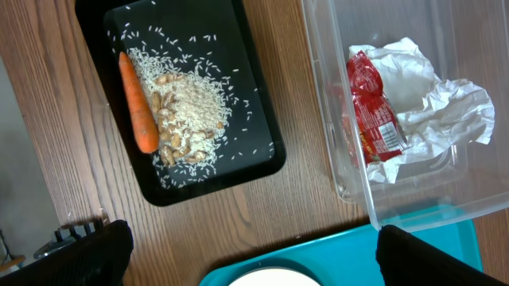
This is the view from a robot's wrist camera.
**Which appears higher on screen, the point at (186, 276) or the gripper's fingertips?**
the gripper's fingertips

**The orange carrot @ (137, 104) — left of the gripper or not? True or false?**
true

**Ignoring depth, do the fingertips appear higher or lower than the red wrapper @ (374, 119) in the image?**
lower

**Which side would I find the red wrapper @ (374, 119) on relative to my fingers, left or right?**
right

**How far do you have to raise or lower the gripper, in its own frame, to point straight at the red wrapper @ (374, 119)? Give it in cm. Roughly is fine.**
down by 4cm

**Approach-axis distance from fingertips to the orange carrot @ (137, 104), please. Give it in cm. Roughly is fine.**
24cm

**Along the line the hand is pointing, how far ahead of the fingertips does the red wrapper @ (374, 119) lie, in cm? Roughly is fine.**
23cm

